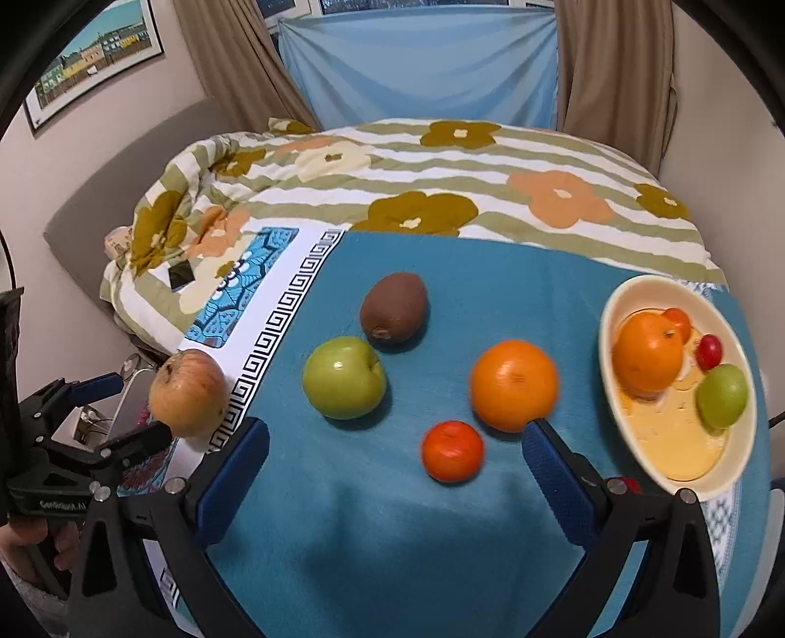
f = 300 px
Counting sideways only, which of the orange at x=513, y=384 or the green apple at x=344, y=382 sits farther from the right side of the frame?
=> the green apple
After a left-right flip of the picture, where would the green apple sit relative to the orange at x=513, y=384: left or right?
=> right
